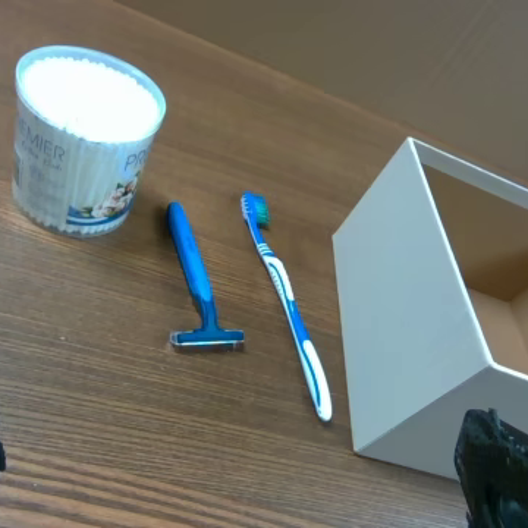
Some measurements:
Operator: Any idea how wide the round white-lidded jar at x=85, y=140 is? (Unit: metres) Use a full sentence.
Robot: Edge to edge, the round white-lidded jar at x=85, y=140 spans 0.069 m.
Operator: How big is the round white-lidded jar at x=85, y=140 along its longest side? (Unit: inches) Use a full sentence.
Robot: Along its longest axis, the round white-lidded jar at x=85, y=140 measures 4.2 in.
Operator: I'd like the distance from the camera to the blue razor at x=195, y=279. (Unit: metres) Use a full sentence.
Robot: The estimated depth of the blue razor at x=195, y=279 from the camera is 0.289 m.
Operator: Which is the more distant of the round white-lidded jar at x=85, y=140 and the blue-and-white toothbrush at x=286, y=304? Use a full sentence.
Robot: Between the blue-and-white toothbrush at x=286, y=304 and the round white-lidded jar at x=85, y=140, the one that lies farther from the camera is the blue-and-white toothbrush.
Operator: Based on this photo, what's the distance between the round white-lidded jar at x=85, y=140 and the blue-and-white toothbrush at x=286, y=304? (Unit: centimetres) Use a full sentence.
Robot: The estimated distance from the blue-and-white toothbrush at x=286, y=304 to the round white-lidded jar at x=85, y=140 is 15.9 cm.
